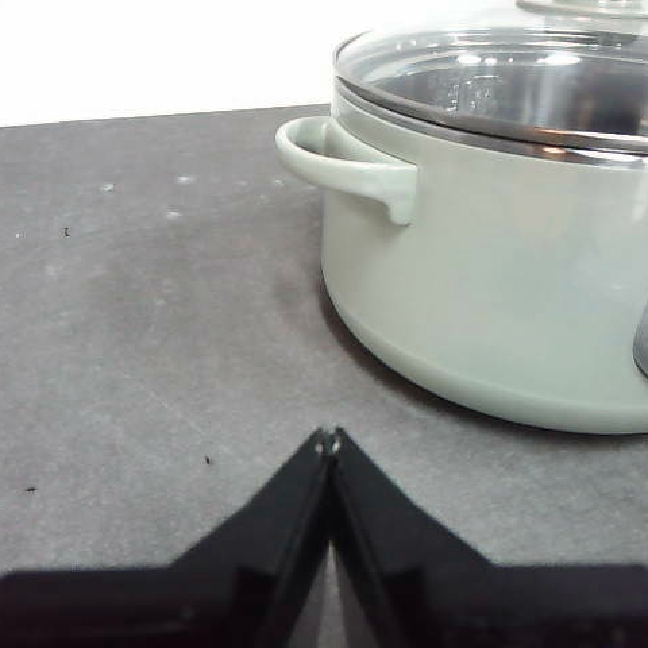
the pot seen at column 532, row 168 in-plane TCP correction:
Right by 6.7 cm, then up by 4.9 cm.
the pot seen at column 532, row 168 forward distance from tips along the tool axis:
9.2 cm.
